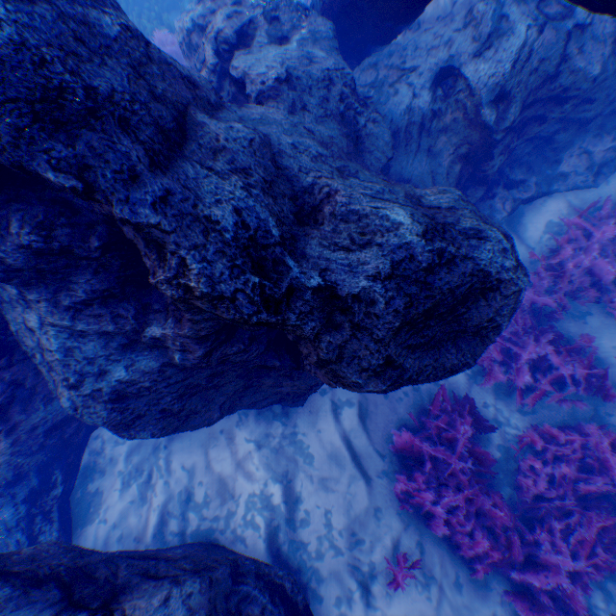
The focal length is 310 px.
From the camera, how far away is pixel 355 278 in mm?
2510

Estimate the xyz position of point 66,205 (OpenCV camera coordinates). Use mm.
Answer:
(-2246, -955, 2869)

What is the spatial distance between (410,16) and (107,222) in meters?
4.74

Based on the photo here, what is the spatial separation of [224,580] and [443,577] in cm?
303

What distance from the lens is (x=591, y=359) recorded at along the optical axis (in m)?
5.32

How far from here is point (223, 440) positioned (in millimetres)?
5414

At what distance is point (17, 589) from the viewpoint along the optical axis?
8.36ft

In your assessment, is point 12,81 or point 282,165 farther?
point 282,165

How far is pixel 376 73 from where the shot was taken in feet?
17.3

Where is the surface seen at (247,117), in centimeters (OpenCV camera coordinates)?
(-69, -217, 351)

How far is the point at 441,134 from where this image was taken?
5.13 meters

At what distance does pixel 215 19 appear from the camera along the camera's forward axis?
15.4ft

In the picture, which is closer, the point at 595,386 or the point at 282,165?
the point at 282,165

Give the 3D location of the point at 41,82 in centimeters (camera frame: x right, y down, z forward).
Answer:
(-171, -145, 198)

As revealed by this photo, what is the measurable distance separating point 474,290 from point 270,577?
401 cm

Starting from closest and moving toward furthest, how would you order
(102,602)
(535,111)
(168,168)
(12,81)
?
(12,81) → (168,168) → (102,602) → (535,111)

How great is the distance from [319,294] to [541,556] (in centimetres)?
501

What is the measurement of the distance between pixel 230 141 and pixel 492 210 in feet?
19.4

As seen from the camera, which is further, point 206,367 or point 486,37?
point 486,37

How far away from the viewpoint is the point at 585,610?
4199 millimetres

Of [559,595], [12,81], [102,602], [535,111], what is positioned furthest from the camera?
[535,111]

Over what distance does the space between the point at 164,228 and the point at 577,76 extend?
6.37 metres

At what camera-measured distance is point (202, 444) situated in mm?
5461
